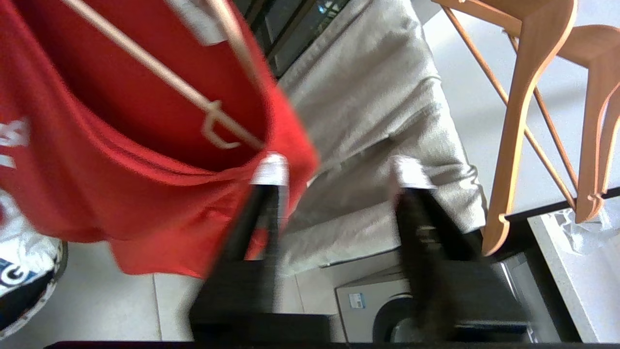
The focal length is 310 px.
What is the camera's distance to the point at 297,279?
1192 millimetres

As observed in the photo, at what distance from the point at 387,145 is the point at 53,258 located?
0.835 meters

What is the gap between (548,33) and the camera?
11.00 inches

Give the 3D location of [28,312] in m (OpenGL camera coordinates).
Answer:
(-0.651, -0.312, -0.722)

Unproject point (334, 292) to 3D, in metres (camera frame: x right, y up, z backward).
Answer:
(0.102, -0.465, -1.273)

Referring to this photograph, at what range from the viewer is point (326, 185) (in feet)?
1.730

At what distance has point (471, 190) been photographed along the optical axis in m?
0.355

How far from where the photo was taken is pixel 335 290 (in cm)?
127.2

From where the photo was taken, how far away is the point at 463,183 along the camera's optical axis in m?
0.358

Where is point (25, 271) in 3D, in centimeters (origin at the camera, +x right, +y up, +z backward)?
(-66.4, -21.8, -72.7)

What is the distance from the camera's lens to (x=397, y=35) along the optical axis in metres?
0.416

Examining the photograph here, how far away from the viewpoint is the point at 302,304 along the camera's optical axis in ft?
3.901

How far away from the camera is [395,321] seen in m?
1.111
